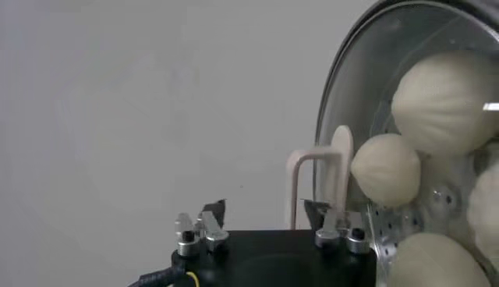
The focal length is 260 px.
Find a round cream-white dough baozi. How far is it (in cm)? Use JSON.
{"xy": [385, 168], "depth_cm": 24.3}
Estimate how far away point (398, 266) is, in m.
0.204
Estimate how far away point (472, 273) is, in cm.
17.2
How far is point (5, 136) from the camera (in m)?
0.529
